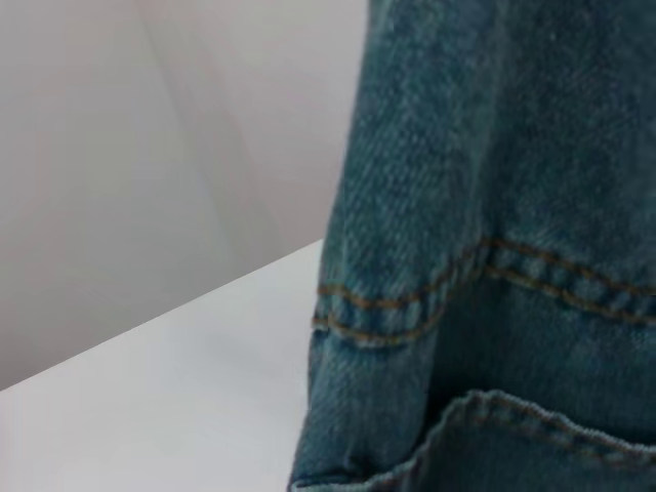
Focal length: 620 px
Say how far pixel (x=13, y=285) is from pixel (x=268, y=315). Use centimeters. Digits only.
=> 63.0
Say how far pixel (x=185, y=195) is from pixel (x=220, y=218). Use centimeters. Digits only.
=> 8.4
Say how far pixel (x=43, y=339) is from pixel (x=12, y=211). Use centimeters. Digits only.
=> 23.1
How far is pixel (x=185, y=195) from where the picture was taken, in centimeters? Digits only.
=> 111.7
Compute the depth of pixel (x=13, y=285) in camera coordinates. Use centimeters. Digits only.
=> 103.4
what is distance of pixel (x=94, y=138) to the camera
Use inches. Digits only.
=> 40.1
